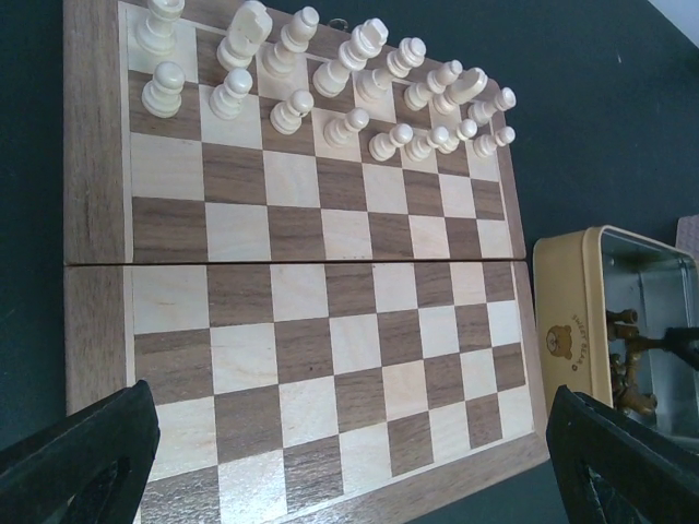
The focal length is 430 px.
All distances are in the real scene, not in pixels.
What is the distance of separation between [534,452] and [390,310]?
156 millimetres

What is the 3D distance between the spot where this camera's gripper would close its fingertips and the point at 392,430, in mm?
153

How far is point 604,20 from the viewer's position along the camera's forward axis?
1.714ft

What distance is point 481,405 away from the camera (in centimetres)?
27.4

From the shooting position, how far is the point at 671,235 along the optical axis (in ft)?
1.737

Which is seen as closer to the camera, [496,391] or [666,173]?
[496,391]

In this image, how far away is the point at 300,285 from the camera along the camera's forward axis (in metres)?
0.219

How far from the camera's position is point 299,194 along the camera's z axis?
0.227 metres

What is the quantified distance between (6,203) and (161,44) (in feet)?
0.316

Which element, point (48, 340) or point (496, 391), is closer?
point (48, 340)

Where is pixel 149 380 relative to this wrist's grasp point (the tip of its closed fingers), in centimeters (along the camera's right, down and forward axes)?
(-8.4, 1.5, 8.0)

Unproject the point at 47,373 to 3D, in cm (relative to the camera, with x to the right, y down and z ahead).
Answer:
(-12.7, 4.6, 17.8)

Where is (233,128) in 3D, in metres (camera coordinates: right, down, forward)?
(-0.058, -0.068, 0.213)

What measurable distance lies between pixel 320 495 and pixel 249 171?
16.3 cm

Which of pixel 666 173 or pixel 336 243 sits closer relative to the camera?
pixel 336 243

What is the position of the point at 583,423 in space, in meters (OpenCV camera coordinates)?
(0.044, 0.030, 0.080)

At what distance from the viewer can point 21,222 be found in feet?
0.593

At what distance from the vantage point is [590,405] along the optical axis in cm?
8.0

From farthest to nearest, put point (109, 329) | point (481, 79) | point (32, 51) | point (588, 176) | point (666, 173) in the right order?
point (666, 173), point (588, 176), point (481, 79), point (32, 51), point (109, 329)

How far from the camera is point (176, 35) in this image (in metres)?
0.205

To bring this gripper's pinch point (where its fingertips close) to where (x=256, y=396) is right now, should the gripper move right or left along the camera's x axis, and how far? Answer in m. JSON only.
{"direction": "left", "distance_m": 0.044}

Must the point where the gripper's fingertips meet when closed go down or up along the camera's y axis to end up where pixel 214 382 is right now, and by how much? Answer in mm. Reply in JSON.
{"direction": "down", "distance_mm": 19}

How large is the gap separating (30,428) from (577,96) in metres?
0.529

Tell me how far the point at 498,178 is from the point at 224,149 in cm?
20.4

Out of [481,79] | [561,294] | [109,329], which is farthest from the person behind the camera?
[561,294]

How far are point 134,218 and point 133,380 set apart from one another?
2.65 inches

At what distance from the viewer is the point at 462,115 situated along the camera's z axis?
31.0 cm
